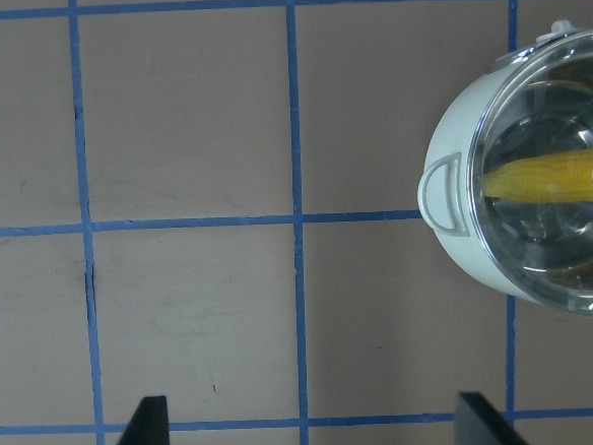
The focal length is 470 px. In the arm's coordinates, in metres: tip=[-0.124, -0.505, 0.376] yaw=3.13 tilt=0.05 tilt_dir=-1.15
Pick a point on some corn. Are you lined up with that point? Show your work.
Corn: at (555, 178)
Going straight down, the gripper lands at: (288, 266)
Error right in the picture ≈ 0.248 m
Error up in the picture ≈ 0.090 m
Picture right, in the arm's axes = (cos(yaw), sin(yaw)) = (cos(3.13), sin(3.13)) = (-1.000, 0.012)
Picture up, in the arm's axes = (-sin(yaw), cos(yaw)) = (-0.012, -1.000)
Move = error right · picture right + error up · picture up = 0.248 · (-1.000, 0.012) + 0.090 · (-0.012, -1.000) = (-0.249, -0.087) m
Target = tip + move = (-0.124, -0.505) + (-0.249, -0.087) = (-0.373, -0.592) m
Length of the move = √((-0.249)² + (-0.087)²) = 0.264 m
Lined up (within 0.02 m)? 0.264 ≥ 0.02, so no
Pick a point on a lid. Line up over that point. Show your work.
Lid: at (530, 161)
Going straight down, the gripper lands at: (288, 266)
Error right in the picture ≈ 0.229 m
Error up in the picture ≈ 0.108 m
Picture right, in the arm's axes = (cos(yaw), sin(yaw)) = (cos(3.13), sin(3.13)) = (-1.000, 0.012)
Picture up, in the arm's axes = (-sin(yaw), cos(yaw)) = (-0.012, -1.000)
Move = error right · picture right + error up · picture up = 0.229 · (-1.000, 0.012) + 0.108 · (-0.012, -1.000) = (-0.230, -0.105) m
Target = tip + move = (-0.124, -0.505) + (-0.230, -0.105) = (-0.354, -0.610) m
Length of the move = √((-0.230)² + (-0.105)²) = 0.253 m
Already lined up (within 0.02 m)? 0.253 ≥ 0.02, so no
